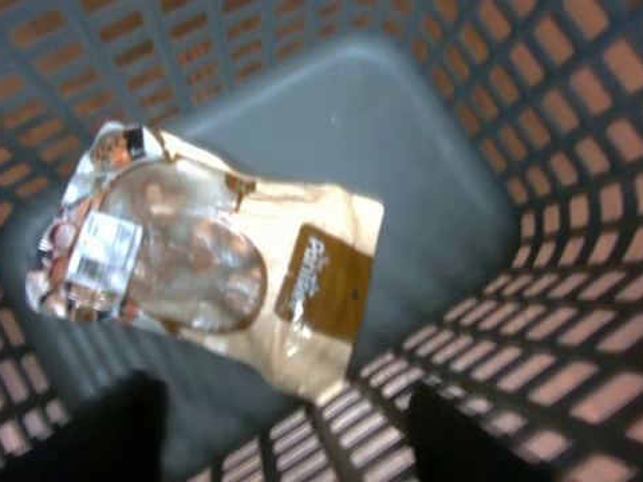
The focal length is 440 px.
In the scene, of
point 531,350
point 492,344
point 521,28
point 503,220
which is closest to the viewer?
point 531,350

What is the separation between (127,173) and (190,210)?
5.2cm

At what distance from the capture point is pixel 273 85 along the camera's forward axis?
0.345m

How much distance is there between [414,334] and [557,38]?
206 mm

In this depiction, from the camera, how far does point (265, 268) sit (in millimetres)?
301

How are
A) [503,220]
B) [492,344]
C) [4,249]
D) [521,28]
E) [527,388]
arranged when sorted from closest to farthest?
[527,388] < [492,344] < [521,28] < [4,249] < [503,220]

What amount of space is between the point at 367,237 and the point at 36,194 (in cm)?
23.9

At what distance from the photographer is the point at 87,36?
21.3 centimetres

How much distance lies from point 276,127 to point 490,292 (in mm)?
201

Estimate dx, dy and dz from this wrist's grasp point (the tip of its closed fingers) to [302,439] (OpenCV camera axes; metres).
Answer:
(-0.003, 0.083, 0.161)

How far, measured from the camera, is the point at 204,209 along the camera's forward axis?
0.984ft

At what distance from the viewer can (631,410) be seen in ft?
0.503

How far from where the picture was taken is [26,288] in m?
0.296

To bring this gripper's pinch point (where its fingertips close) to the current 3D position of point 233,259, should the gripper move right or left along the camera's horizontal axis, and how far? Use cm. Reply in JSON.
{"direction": "left", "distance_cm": 5.3}

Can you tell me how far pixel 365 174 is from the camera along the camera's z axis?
345 mm

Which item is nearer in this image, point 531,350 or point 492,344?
point 531,350

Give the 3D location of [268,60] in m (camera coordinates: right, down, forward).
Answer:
(-0.040, -0.136, 0.325)

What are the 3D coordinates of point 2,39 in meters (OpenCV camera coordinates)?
(-0.145, -0.092, 0.185)

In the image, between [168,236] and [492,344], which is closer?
[492,344]

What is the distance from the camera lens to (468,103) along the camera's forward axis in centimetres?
33.6

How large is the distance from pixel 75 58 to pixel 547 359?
0.910ft

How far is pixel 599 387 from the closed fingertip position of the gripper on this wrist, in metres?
0.138

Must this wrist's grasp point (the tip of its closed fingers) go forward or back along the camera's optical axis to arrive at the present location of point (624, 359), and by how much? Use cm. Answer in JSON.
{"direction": "forward", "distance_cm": 8.3}

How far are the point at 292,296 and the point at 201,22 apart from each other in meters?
0.183

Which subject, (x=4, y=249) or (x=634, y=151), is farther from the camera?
(x=4, y=249)

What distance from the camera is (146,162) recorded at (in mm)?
300

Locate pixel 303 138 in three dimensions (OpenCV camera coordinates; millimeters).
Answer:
(-15, -81, 343)
